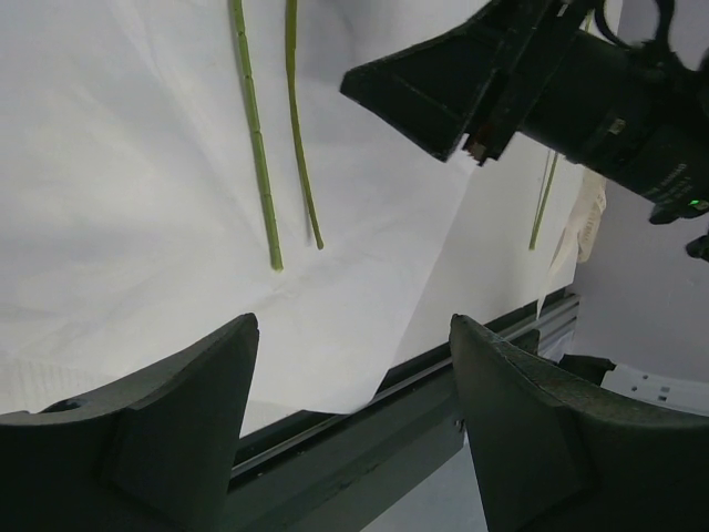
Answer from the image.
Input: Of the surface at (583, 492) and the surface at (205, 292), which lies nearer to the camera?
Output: the surface at (583, 492)
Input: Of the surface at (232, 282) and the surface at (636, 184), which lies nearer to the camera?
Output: the surface at (636, 184)
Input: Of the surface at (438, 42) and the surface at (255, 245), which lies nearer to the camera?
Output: the surface at (438, 42)
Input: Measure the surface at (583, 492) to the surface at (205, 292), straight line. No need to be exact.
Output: ~0.23 metres
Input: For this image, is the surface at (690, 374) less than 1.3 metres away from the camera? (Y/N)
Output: Y
